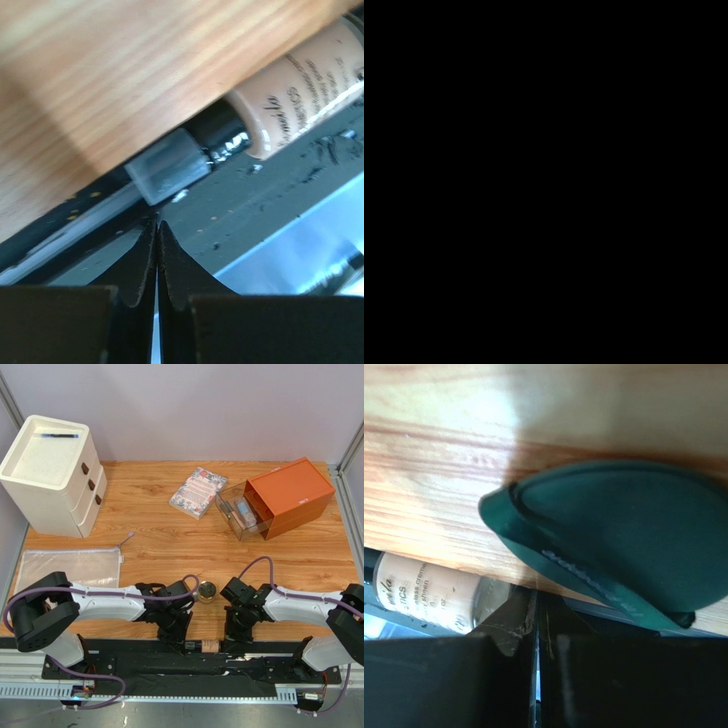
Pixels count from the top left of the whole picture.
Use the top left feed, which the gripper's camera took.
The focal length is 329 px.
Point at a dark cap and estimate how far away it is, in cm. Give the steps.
Position in the image: (218, 131)
Opposite edges: (200, 146), (239, 118)
Size in the image = √((239 - 200)² + (146 - 118)²) = 48 px
True size ≈ 1.7 cm
Distance = focal length × true size / size in the image = 329 × 1.7 / 48 = 11.7 cm
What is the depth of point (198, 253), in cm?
19.1
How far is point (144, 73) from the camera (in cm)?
9.2
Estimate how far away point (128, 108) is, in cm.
9.8
